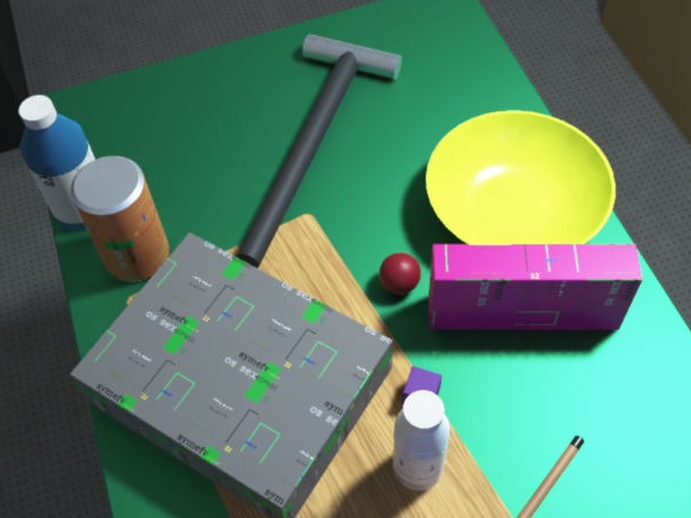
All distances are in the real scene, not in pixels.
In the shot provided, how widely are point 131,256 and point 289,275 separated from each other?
153 millimetres

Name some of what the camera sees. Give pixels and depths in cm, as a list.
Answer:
- box (236, 375): 76.3 cm
- ball (400, 273): 83.6 cm
- hammer (312, 132): 94.6 cm
- bowl (520, 181): 92.8 cm

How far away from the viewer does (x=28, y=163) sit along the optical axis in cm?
83.3

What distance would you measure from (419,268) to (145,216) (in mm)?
259

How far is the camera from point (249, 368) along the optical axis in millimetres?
766

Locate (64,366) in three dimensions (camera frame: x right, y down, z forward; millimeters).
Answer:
(-554, 212, 1761)

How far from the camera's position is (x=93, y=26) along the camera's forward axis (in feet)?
7.47

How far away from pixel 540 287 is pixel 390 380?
0.16 metres

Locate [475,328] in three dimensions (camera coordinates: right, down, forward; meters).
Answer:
(0.121, 0.064, 0.841)

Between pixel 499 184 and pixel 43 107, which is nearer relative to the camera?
pixel 43 107

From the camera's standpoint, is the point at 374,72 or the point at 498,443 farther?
the point at 374,72

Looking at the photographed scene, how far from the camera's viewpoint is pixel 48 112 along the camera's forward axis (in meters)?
0.80

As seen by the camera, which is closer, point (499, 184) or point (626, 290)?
point (626, 290)

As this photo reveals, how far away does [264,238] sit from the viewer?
87.9cm

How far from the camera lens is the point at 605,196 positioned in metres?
0.87

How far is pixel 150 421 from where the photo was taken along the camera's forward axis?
743mm

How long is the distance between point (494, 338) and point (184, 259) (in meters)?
0.30

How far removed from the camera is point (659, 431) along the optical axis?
2.575 feet
